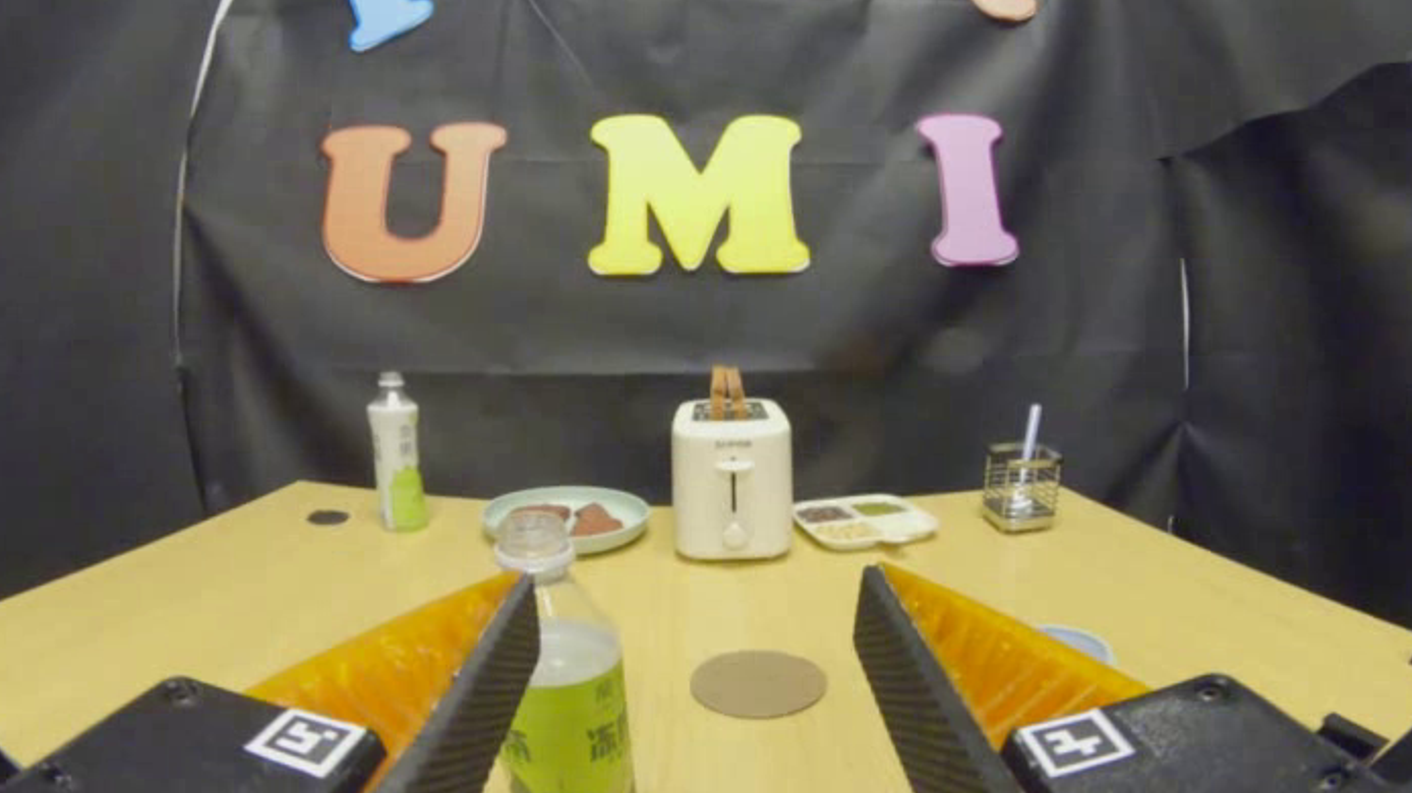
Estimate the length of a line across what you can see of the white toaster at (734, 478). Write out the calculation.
Actual size ≈ 12.3 cm
Opposite edges: (674, 478), (792, 478)
Size in the image = 792 - 674 = 118 px
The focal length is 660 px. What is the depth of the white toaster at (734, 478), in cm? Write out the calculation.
Distance = focal length * actual size / size in the image = 660 * 12.3 / 118 = 68.8 cm
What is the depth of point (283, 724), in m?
0.06
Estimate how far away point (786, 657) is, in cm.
43.6
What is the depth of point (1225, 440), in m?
0.88
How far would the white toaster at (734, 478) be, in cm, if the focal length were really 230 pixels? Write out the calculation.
Distance = focal length * actual size / size in the image = 230 * 12.3 / 118 = 24.0 cm
